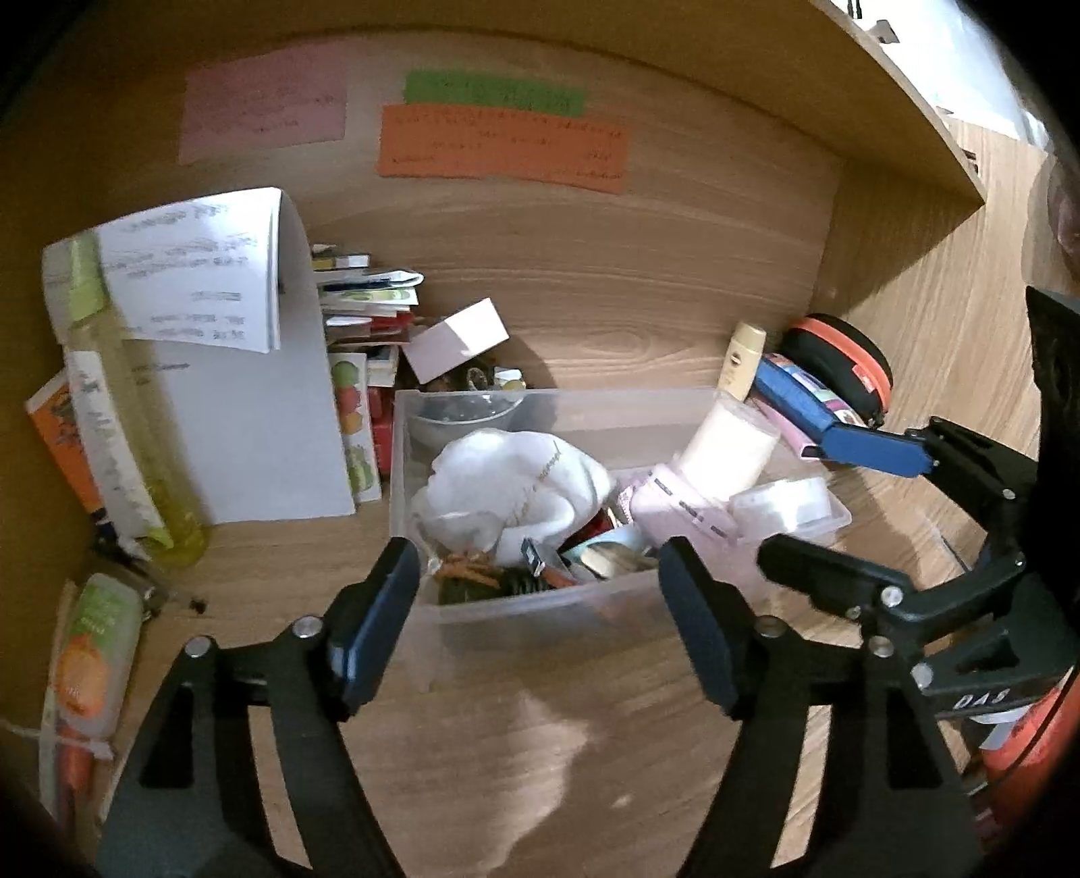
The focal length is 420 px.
<question>Bucketing x into two bins where bin 0 is the left half, which does the folder at (x=271, y=419) fall in, column 1 or column 0?</question>
<answer>column 0</answer>
<question>If the camera pans left, does the round pouch at (x=844, y=365) leave the frame earlier or later than whatever is at the centre right now?</question>
<answer>earlier</answer>
<question>Which side of the round pouch at (x=844, y=365) do I nudge, left or right, so it ends up farther from the middle of the image?</question>
<answer>left</answer>
<question>To tow the folder at (x=271, y=419) toward the nearer side edge of the picture, do you pull it right?</question>
<answer>no</answer>
<question>Dragging both straight at the camera, does the round pouch at (x=844, y=365) reach it after the roll at (x=730, y=446)?</question>
<answer>yes</answer>
<question>If this photo were converted to a disparity image with closer points shown lighter, which would be lighter, the round pouch at (x=844, y=365) or the roll at (x=730, y=446)?</question>
<answer>the roll</answer>
